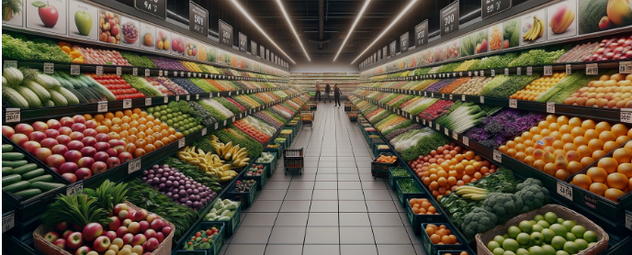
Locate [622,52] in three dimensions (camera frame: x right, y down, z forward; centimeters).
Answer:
(268, -65, 276)

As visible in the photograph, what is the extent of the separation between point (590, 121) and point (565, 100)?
0.91 ft

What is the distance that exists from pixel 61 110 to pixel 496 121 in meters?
4.49

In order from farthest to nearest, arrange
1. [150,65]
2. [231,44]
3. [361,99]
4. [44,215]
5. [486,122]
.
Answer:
[361,99] → [231,44] → [150,65] → [486,122] → [44,215]

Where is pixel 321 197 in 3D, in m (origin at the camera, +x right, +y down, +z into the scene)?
(0.08, 1.07, 4.81)

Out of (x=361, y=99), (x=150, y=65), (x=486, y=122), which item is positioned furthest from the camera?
(x=361, y=99)

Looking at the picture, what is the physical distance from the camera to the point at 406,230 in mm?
3688

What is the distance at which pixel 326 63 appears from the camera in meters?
30.5

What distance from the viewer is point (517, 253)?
2.24m

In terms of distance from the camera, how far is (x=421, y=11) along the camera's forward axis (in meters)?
13.0

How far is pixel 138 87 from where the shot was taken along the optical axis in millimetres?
4211

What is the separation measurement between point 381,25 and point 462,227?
15347 mm

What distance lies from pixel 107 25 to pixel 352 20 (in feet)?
44.4

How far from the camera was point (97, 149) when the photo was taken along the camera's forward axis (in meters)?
2.77

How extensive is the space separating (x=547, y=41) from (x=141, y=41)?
19.1ft

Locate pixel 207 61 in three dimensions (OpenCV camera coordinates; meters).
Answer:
(-2.70, -1.63, 7.82)

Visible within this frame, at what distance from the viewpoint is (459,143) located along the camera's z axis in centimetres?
490

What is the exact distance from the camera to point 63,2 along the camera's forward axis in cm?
351

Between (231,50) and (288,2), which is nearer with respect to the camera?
(231,50)

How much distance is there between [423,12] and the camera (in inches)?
492

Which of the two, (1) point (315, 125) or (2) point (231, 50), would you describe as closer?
(2) point (231, 50)

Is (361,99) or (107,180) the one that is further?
(361,99)

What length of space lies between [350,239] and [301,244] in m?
0.54
